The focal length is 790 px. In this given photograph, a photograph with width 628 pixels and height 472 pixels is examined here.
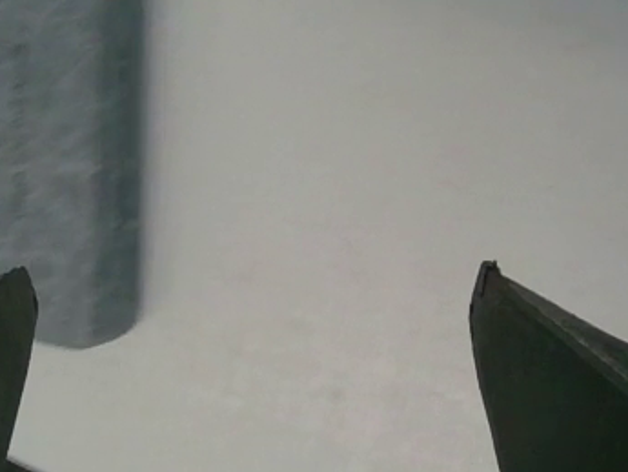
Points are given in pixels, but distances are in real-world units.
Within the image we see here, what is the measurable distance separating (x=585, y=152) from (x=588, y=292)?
0.046m

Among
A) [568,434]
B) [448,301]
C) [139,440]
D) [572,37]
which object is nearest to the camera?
[568,434]

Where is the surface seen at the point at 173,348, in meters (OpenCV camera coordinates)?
(-0.058, 0.046, 0.321)

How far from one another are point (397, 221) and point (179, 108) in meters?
0.096

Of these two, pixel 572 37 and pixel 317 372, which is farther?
pixel 317 372

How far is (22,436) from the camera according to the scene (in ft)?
1.168

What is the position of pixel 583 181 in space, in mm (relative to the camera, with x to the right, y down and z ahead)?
(87, -18, 261)

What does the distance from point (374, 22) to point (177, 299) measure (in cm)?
13.3

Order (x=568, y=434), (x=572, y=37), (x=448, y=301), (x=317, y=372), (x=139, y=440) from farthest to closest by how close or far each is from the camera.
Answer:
(x=139, y=440) > (x=317, y=372) > (x=448, y=301) > (x=572, y=37) > (x=568, y=434)

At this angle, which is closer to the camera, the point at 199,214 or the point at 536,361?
the point at 536,361

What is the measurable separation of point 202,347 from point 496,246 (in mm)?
122

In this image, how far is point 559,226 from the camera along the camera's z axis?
10.45 inches

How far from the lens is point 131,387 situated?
13.04 inches

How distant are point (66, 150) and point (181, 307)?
3.10 inches

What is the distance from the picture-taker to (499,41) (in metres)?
0.262

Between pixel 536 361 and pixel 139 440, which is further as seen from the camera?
pixel 139 440

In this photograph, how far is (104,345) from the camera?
1.093ft

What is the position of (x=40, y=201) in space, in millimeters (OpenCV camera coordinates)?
(-104, -13, 290)

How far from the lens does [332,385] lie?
0.301 m

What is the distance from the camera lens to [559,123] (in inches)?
10.25

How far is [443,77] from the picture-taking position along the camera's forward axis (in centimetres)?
27.0

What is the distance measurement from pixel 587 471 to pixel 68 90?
23.1 cm

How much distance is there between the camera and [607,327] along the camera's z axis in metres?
0.266
